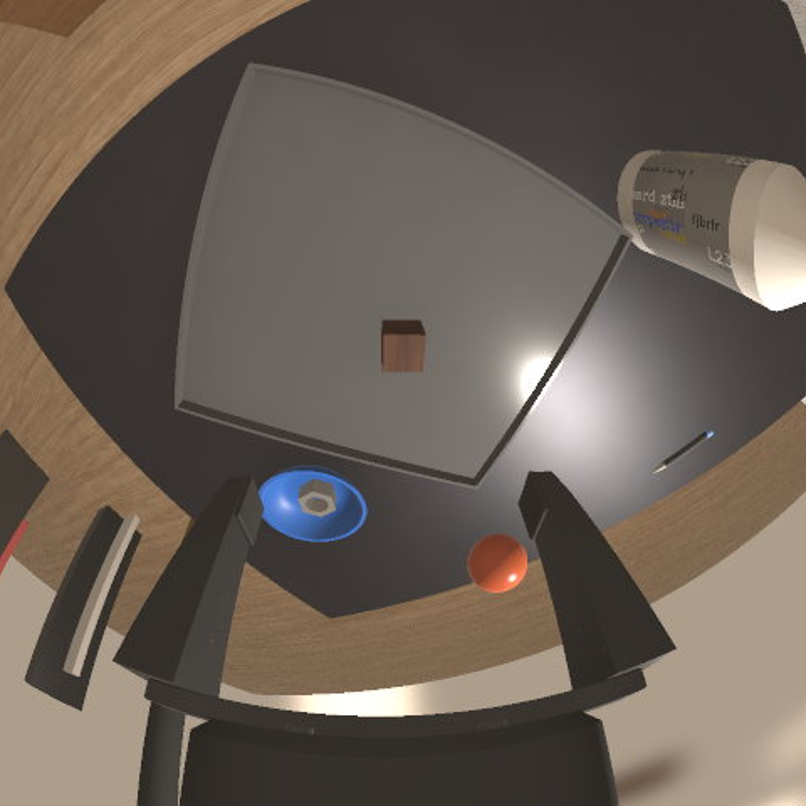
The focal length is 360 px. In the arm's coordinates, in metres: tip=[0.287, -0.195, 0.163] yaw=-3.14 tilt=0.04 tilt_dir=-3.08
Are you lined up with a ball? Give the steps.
Ball: at (497, 563)
Going straight down, the gripper lands at: (380, 354)
Error right in the picture ≈ 0.093 m
Error up in the picture ≈ -0.177 m
Picture right, in the arm's axes = (cos(yaw), sin(yaw)) = (cos(-3.14), sin(-3.14)) = (-1.000, -0.002)
Picture up, in the arm's axes = (-sin(yaw), cos(yaw)) = (0.002, -1.000)
Move = error right · picture right + error up · picture up = 0.093 · (-1.000, -0.002) + (-0.177) · (0.002, -1.000) = (-0.093, 0.177) m
New position = tip + move = (0.287, -0.195) + (-0.093, 0.177) = (0.194, -0.018) m
Distance to move = √((-0.093)² + 0.177²) = 0.200 m
Lined up (within 0.02 m)? 0.200 ≥ 0.02, so no
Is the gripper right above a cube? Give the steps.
Cube: at (402, 345)
Going straight down, the gripper lands at: (380, 354)
Error right in the picture ≈ 0.010 m
Error up in the picture ≈ 0.016 m
Picture right, in the arm's axes = (cos(yaw), sin(yaw)) = (cos(-3.14), sin(-3.14)) = (-1.000, -0.002)
Picture up, in the arm's axes = (-sin(yaw), cos(yaw)) = (0.002, -1.000)
Move = error right · picture right + error up · picture up = 0.010 · (-1.000, -0.002) + 0.016 · (0.002, -1.000) = (-0.010, -0.016) m
New position = tip + move = (0.287, -0.195) + (-0.010, -0.016) = (0.277, -0.211) m
Distance to move = √((-0.010)² + (-0.016)²) = 0.019 m
Lined up (within 0.02 m)? 0.019 < 0.02, so yes
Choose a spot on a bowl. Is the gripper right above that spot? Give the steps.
Bowl: at (304, 524)
Going straight down, the gripper lands at: (380, 354)
Error right in the picture ≈ -0.066 m
Error up in the picture ≈ -0.142 m
Picture right, in the arm's axes = (cos(yaw), sin(yaw)) = (cos(-3.14), sin(-3.14)) = (-1.000, -0.002)
Picture up, in the arm's axes = (-sin(yaw), cos(yaw)) = (0.002, -1.000)
Move = error right · picture right + error up · picture up = -0.066 · (-1.000, -0.002) + (-0.142) · (0.002, -1.000) = (0.066, 0.142) m
New position = tip + move = (0.287, -0.195) + (0.066, 0.142) = (0.353, -0.053) m
Distance to move = √(0.066² + 0.142²) = 0.157 m
Lined up (within 0.02 m)? 0.157 ≥ 0.02, so no
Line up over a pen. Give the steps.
Pen: at (684, 450)
Going straight down, the gripper lands at: (380, 354)
Error right in the picture ≈ 0.302 m
Error up in the picture ≈ -0.104 m
Picture right, in the arm's axes = (cos(yaw), sin(yaw)) = (cos(-3.14), sin(-3.14)) = (-1.000, -0.002)
Picture up, in the arm's axes = (-sin(yaw), cos(yaw)) = (0.002, -1.000)
Move = error right · picture right + error up · picture up = 0.302 · (-1.000, -0.002) + (-0.104) · (0.002, -1.000) = (-0.302, 0.103) m
New position = tip + move = (0.287, -0.195) + (-0.302, 0.103) = (-0.015, -0.092) m
Distance to move = √((-0.302)² + 0.103²) = 0.319 m
Lined up to begin with (within 0.02 m)? 0.319 ≥ 0.02, so no
